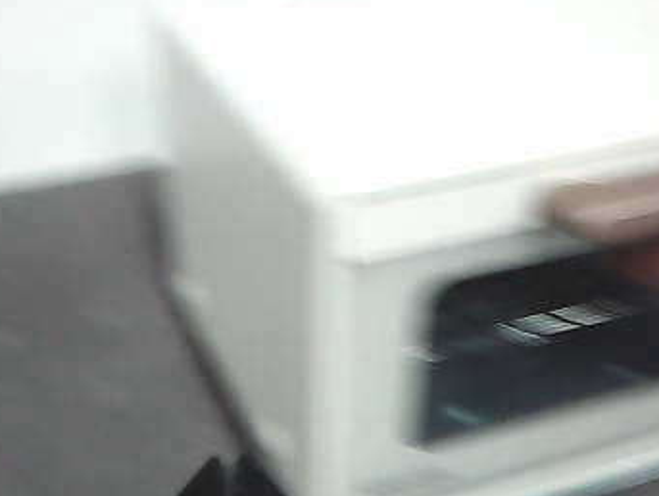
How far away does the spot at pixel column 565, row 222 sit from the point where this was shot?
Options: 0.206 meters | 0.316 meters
0.316 meters
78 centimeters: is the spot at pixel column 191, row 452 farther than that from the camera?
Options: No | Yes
No
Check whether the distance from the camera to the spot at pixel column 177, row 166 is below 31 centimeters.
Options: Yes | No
No
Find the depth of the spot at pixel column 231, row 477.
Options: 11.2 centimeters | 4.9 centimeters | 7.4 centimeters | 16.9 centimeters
11.2 centimeters
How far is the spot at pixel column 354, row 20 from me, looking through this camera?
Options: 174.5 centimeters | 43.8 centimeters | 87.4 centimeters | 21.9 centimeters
43.8 centimeters
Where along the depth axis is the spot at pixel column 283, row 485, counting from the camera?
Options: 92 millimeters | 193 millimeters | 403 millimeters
403 millimeters
